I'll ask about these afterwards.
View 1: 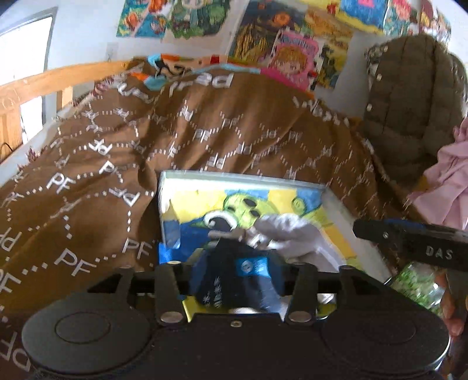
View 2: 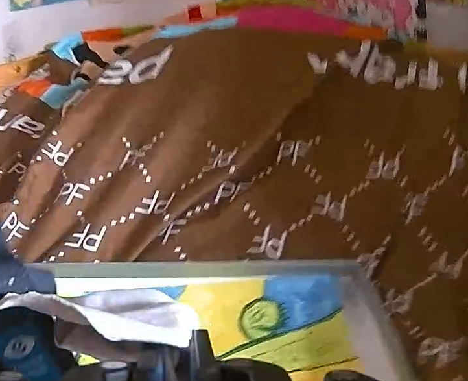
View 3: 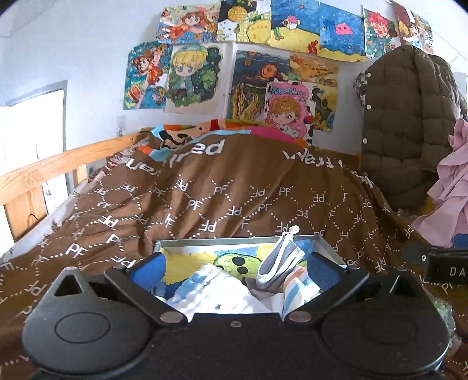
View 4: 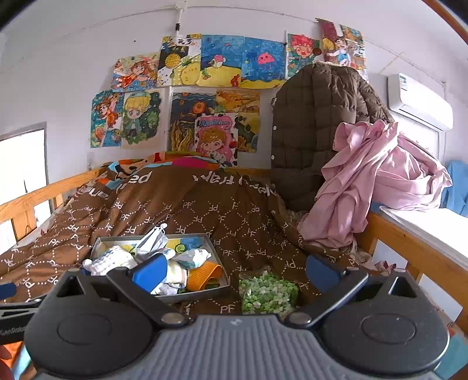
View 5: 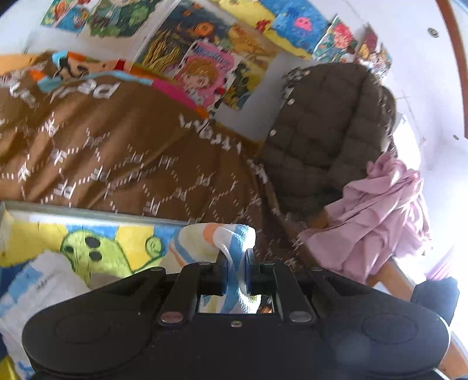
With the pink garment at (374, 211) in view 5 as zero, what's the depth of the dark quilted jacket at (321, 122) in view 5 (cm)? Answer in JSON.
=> {"value_cm": 20}
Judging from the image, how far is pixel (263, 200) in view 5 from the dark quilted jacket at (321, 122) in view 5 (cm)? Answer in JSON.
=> {"value_cm": 36}
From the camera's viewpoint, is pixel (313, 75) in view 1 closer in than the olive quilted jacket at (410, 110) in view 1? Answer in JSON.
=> {"value": false}
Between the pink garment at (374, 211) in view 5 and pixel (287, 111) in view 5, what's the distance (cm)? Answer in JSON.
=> {"value_cm": 48}
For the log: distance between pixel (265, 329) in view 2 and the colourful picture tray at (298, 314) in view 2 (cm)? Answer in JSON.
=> {"value_cm": 3}
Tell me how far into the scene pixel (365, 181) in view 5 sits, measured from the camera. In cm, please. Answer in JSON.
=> {"value_cm": 56}
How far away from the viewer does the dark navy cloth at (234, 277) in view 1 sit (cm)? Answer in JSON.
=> {"value_cm": 22}
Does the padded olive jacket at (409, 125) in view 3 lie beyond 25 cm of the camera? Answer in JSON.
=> {"value": true}
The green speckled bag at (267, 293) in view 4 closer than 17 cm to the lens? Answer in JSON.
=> {"value": false}
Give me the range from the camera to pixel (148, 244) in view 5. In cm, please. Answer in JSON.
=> {"value_cm": 34}
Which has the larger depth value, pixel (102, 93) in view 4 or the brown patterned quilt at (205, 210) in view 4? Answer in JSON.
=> {"value": "pixel (102, 93) in view 4"}
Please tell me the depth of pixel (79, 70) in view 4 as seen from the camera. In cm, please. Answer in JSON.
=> {"value_cm": 100}
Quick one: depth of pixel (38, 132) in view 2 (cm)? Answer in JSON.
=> {"value_cm": 70}
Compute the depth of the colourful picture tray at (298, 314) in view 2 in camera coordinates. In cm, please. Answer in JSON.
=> {"value_cm": 39}
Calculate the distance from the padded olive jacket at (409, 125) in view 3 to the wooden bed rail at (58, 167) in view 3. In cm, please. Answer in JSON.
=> {"value_cm": 108}
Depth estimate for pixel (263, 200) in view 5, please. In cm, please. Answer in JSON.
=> {"value_cm": 61}
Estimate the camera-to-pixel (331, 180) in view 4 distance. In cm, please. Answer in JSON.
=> {"value_cm": 61}
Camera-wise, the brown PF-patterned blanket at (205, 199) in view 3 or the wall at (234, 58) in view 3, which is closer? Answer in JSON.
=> {"value": "brown PF-patterned blanket"}
